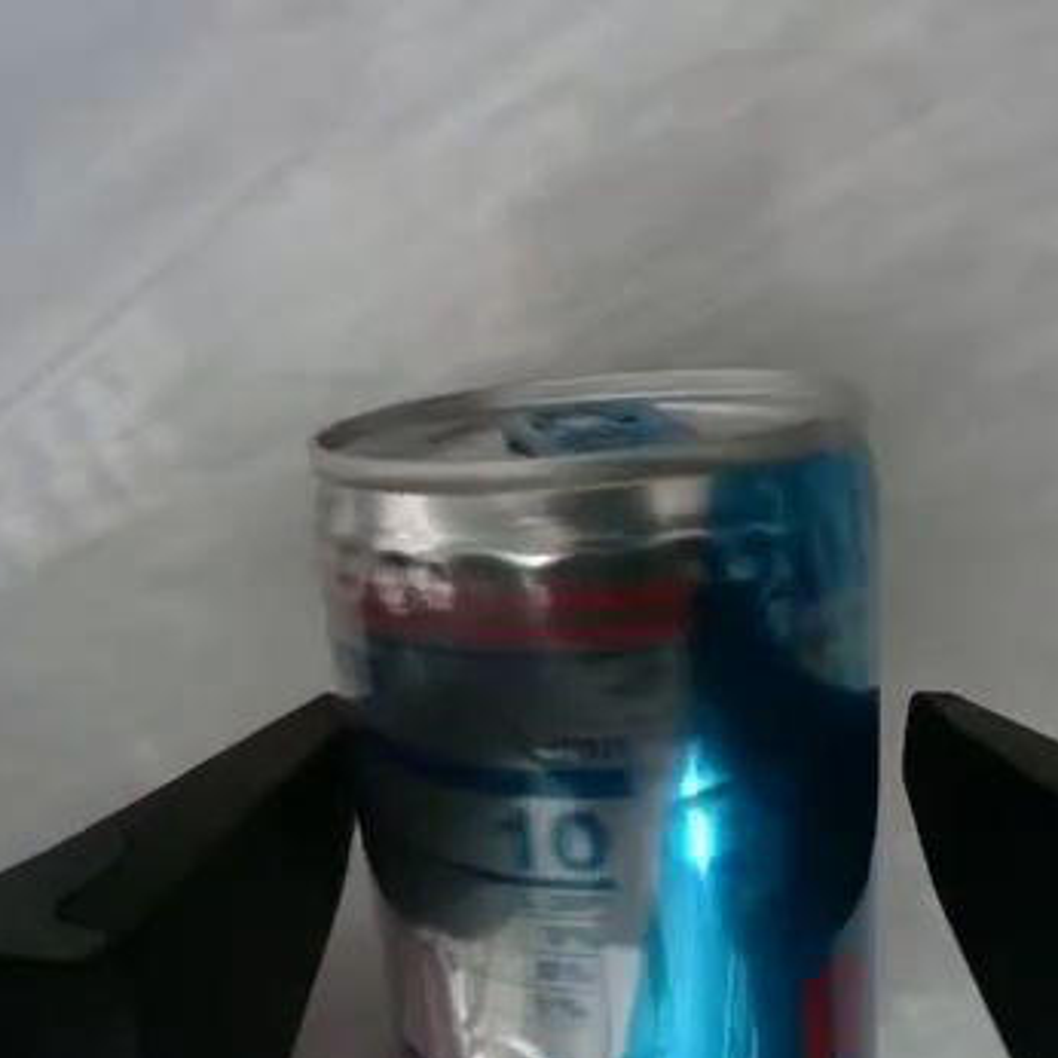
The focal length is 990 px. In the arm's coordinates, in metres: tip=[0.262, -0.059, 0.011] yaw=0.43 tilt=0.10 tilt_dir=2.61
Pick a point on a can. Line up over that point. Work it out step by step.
Can: pixel (603, 610)
Spot straight below the gripper: (626, 734)
Offset right in the image ≈ -0.003 m
Offset up in the image ≈ 0.024 m
Image right, in the arm's axes = (cos(yaw), sin(yaw)) = (cos(0.43), sin(0.43)) = (0.909, 0.417)
Image up, in the arm's axes = (-sin(yaw), cos(yaw)) = (-0.417, 0.909)
Move = offset right × image right + offset up × image up = -0.003 × (0.909, 0.417) + 0.024 × (-0.417, 0.909) = (-0.013, 0.021) m
Target = tip + move = (0.262, -0.059) + (-0.013, 0.021) = (0.249, -0.038) m
Distance to move = √((-0.013)² + 0.021²) = 0.025 m
Lined up before the move (within 0.02 m)? 0.025 ≥ 0.02, so no
